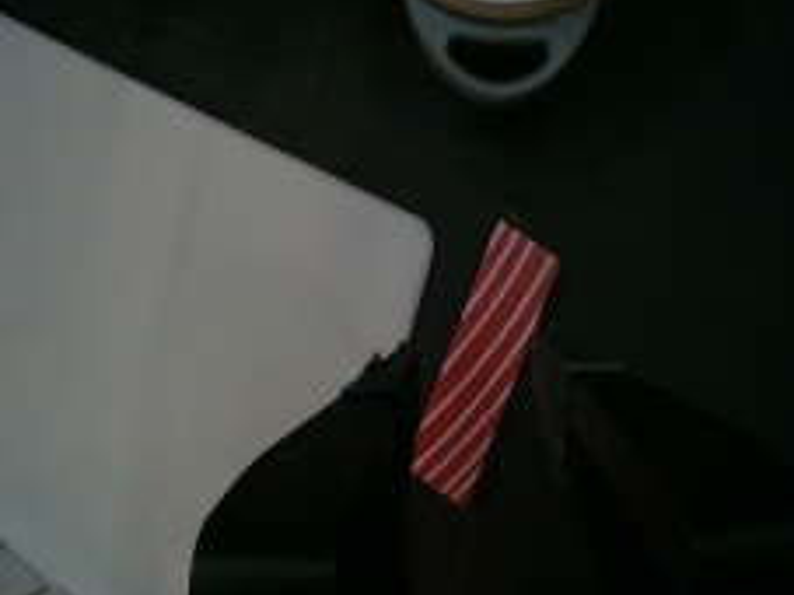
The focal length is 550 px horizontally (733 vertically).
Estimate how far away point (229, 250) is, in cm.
21.4
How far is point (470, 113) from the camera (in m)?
0.207
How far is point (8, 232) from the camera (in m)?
0.225
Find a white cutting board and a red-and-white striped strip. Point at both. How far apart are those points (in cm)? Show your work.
White cutting board: at (159, 253), depth ≈ 21.7 cm
Red-and-white striped strip: at (484, 365), depth ≈ 20.0 cm
Gap across the image ≈ 13.2 cm
Depth gap = 21.7 - 20.0 = 1.7 cm
Straight-line distance = √(gap across the image² + depth gap²) = √(13.2² + 1.7²) = 13.3 cm
